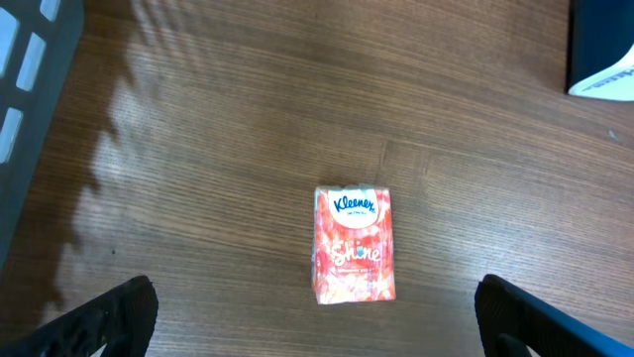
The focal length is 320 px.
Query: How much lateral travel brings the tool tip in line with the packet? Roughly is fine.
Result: right: 23 millimetres
